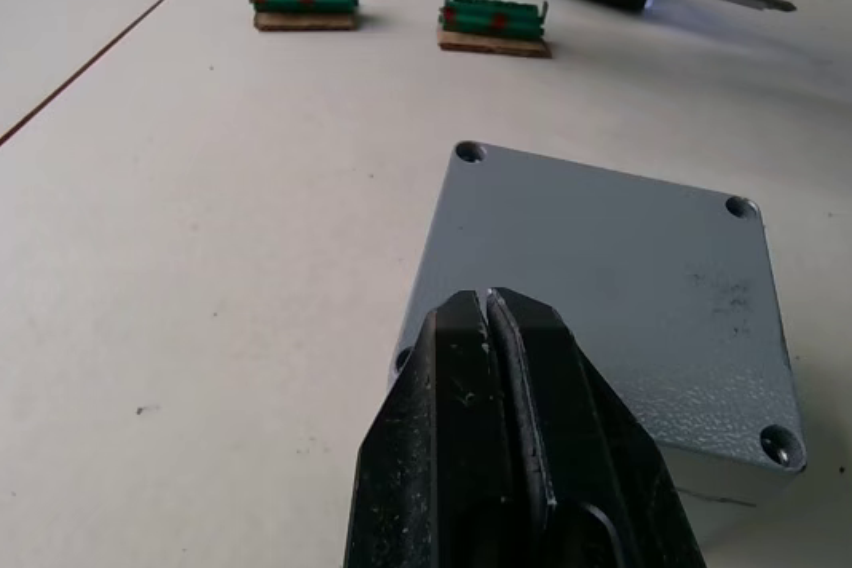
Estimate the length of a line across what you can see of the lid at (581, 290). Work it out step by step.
Real span ≈ 7.5 cm
Opposite edges: (424, 251), (783, 341)
Apparent span = √((783 - 424)² + (341 - 251)²) = 370 px
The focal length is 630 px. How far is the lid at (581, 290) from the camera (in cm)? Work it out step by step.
Depth = focal length · real span / apparent span = 630 · 7.5 / 370 = 12.8 cm
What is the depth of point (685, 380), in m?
0.118
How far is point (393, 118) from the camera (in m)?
0.248
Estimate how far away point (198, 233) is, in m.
0.202
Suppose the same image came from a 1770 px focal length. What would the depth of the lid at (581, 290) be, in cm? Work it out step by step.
Depth = focal length · real span / apparent span = 1770 · 7.5 / 370 = 35.9 cm
